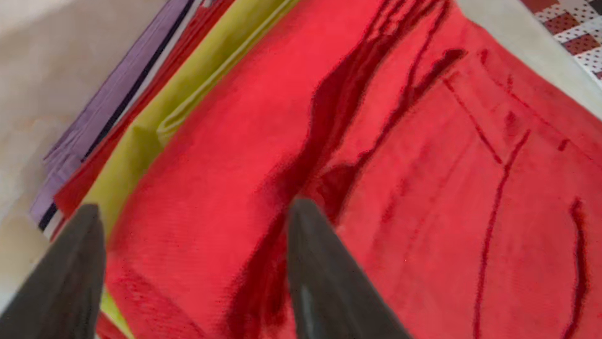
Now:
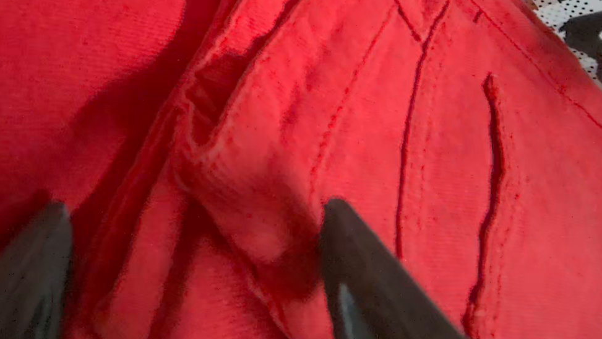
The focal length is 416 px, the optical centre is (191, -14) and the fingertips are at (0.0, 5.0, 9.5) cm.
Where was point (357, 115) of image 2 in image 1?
[442, 220]
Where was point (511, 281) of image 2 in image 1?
out of view
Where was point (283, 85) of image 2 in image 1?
[382, 191]
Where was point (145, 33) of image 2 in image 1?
[285, 144]
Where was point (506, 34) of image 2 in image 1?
[596, 162]
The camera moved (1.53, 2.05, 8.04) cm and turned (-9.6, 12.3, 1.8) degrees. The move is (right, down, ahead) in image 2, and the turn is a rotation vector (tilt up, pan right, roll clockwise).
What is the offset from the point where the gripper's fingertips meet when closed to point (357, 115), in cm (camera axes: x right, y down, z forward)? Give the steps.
Match in image 1: (442, 220)
Lens distortion: small
Without the rotation = (442, 220) rotated by (9.6, -12.3, -1.8) degrees = (325, 113)
Shift in x = 325 - 357 = -32 px
Pixels from centre = 325 - 191 = 134 px
Depth = (focal length * move right - pixels from centre * move ahead) / shift = (416 * 1.53 - 134 * 8.04) / (-32) = (636.48 - 1077.36) / (-32) = -440.88 / (-32) = 13.8 cm
Right of the camera ~ 5.6 cm
Down from the camera ~ 4.0 cm
From the fingertips = (right, down, depth) - fingertips = (5.6, 4.0, 13.8) - (0.0, 5.0, 9.5) = (5.6, -1.0, 4.3) cm
Is that point where the fingertips would close? no
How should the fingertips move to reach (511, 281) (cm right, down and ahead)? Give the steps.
Match in image 1: out of view, so can't triangulate
Depth ~ 14.7 cm
Right of the camera ~ 11.4 cm
Down from the camera ~ 9.8 cm
From the fingertips = (right, down, depth) - fingertips = (11.4, 9.8, 14.7) - (0.0, 5.0, 9.5) = (11.4, 4.8, 5.2) cm
Is that point where the fingertips would close? no
